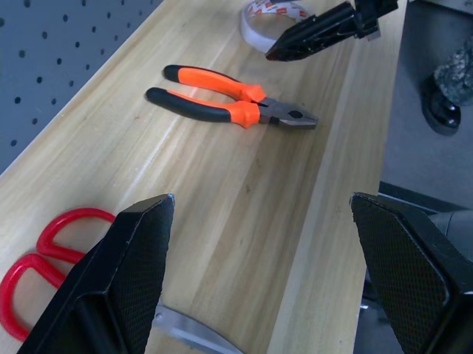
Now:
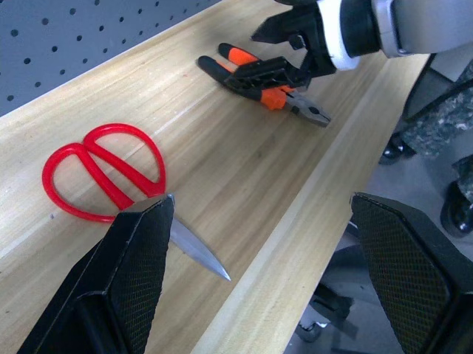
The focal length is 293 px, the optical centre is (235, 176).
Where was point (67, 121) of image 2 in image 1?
[15, 224]
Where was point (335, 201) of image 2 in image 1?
[349, 218]
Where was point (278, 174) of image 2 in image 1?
[275, 206]
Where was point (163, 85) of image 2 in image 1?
[114, 139]
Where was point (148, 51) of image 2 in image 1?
[86, 102]
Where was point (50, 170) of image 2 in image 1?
[7, 299]
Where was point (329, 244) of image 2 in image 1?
[357, 275]
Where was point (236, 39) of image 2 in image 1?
[182, 53]
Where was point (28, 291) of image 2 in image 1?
out of view
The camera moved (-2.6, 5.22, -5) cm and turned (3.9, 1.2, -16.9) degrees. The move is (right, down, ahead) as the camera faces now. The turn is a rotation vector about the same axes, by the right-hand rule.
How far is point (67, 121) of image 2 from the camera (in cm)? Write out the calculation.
Same point in image 1: (15, 224)
Lens distortion: small
Without the rotation = (15, 224) rotated by (-3.9, -1.2, 16.9) degrees = (-4, 177)
Disparity in x = -4 - 67 = -71 px
Pixels from centre = -4 - 235 = -239 px
Depth = (focal length * move right - pixels from centre * move ahead) / disparity = (293 * (-2.6) - (-239) * (-5)) / (-71) = (-761.8 - 1195) / (-71) = -1956.8 / (-71) = 27.6 cm
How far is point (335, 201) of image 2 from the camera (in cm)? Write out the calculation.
Same point in image 1: (349, 218)
Lens distortion: small
Without the rotation = (349, 218) rotated by (-3.9, -1.2, 16.9) degrees = (324, 269)
Disparity in y = 269 - 201 = 68 px
Pixels from centre = 269 - 176 = 93 px
Depth = (focal length * move down - pixels from centre * move ahead) / disparity = (293 * 5.22 - 93 * (-5)) / 68 = (1529.46 - (-465)) / 68 = 1994.46 / 68 = 29.3 cm
